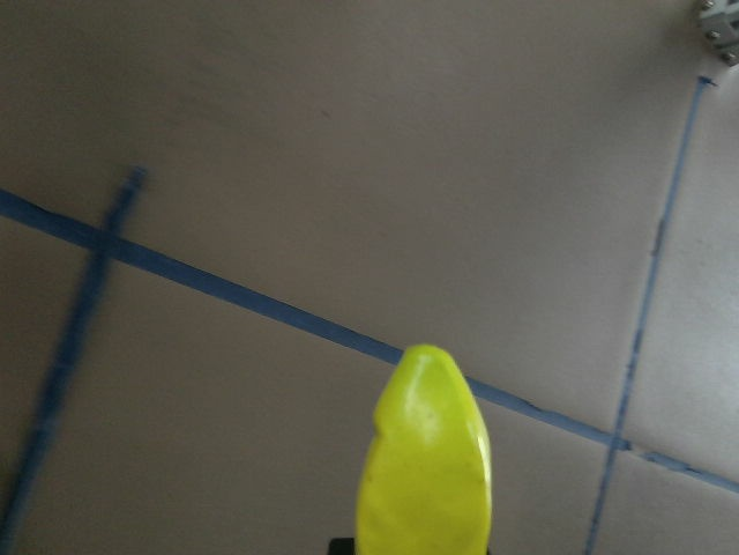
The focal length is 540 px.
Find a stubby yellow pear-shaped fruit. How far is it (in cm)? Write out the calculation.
Position in the image: (424, 503)
Edge pixels: (370, 450), (489, 450)
Size in the image = 489 − 370 = 119 px
Real size ≈ 2.9 cm
Distance from the camera = focal length × real size / size in the image = 540 × 2.9 / 119 = 13.2 cm
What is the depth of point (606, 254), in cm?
32.8
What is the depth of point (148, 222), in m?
0.24
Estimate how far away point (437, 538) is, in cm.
11.9
